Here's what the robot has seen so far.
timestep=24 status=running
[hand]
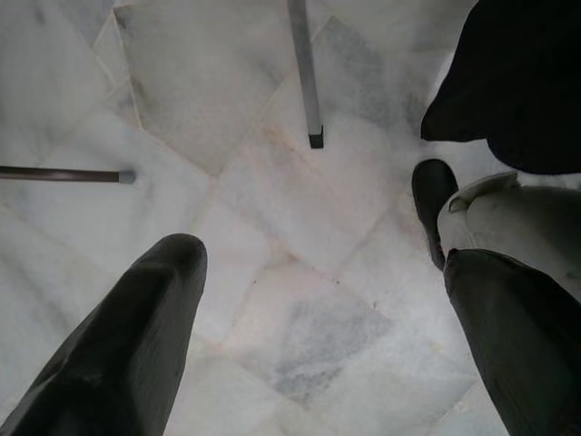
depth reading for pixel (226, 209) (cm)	65.7
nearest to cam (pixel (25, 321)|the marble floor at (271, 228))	marble floor at (271, 228)
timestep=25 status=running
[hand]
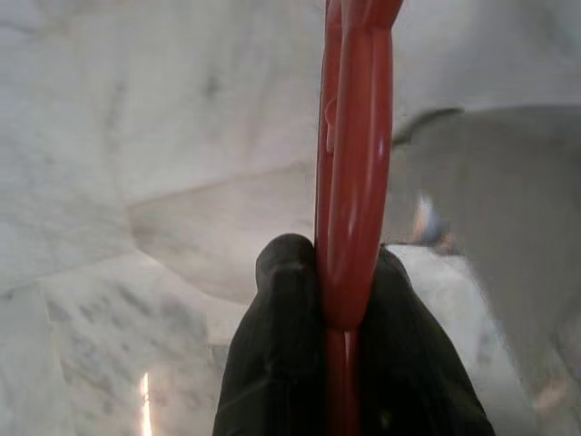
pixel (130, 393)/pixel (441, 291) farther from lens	pixel (130, 393)
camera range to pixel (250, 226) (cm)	62.5
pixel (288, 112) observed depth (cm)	58.6
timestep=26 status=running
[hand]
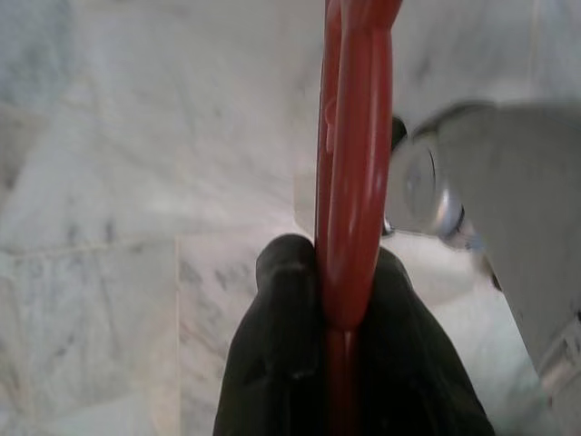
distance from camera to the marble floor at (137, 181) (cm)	60.3
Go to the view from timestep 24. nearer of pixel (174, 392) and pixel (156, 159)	pixel (174, 392)
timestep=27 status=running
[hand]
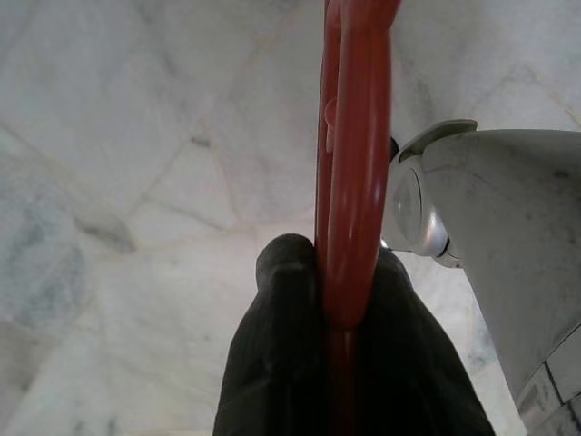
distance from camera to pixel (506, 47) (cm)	54.2
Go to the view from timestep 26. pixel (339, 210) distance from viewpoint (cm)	6.1
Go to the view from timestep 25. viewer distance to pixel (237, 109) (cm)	59.3
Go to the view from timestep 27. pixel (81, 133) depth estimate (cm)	60.4
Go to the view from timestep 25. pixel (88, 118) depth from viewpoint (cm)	62.7
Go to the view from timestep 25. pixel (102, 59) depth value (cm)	61.6
